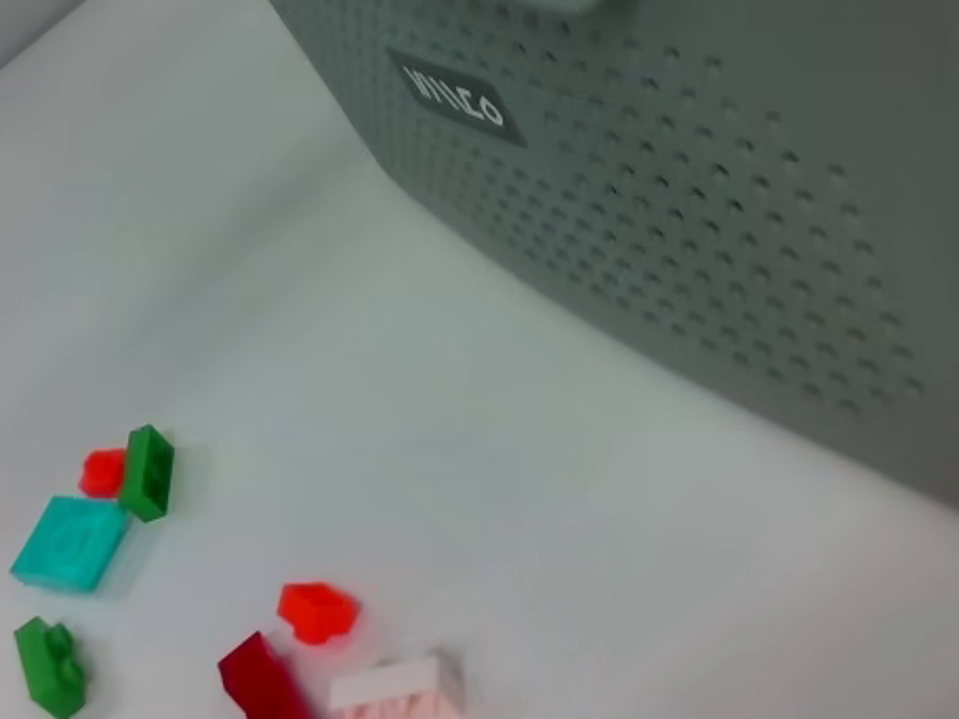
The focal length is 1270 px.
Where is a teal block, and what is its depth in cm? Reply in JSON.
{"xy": [74, 541], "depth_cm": 43.0}
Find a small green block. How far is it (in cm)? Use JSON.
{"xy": [55, 682], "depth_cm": 38.5}
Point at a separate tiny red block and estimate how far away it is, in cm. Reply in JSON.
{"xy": [316, 610], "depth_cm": 35.2}
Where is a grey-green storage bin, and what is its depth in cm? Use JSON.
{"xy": [728, 137], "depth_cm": 24.0}
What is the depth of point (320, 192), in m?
0.521
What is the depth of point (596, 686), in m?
0.310
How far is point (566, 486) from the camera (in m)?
0.355
